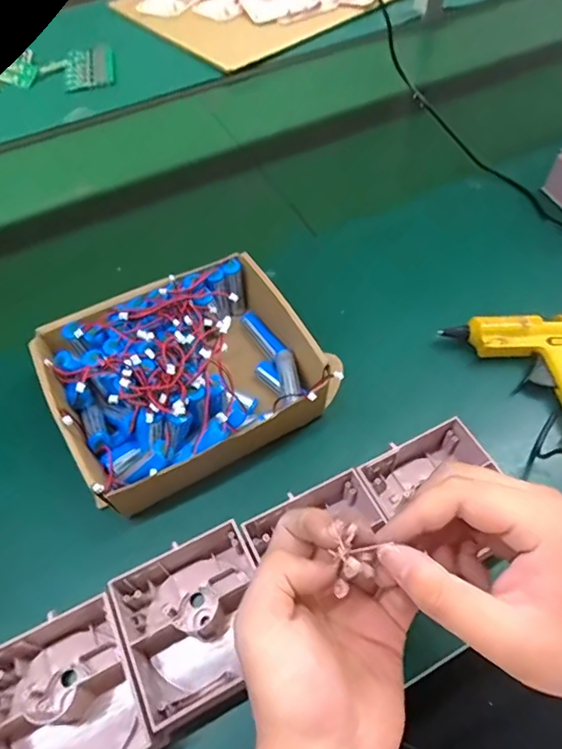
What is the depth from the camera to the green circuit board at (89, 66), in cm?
87.3
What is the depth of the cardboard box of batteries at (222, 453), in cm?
47.5
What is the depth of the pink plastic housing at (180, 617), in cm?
37.9
